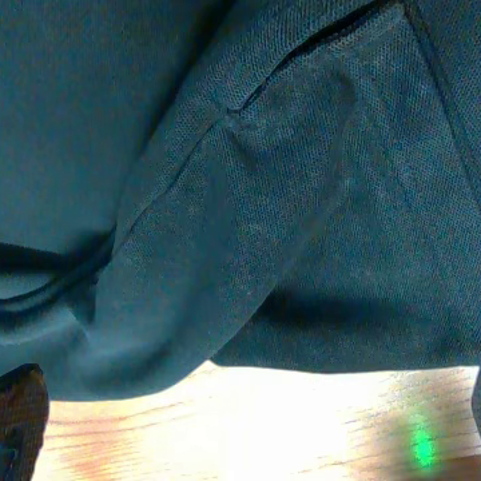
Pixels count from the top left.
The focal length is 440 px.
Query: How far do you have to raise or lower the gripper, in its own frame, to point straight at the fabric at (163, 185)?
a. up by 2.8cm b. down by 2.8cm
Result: a
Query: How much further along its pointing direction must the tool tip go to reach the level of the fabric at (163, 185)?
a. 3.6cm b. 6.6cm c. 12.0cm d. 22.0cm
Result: b
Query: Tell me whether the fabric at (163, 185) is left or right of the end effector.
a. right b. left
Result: b
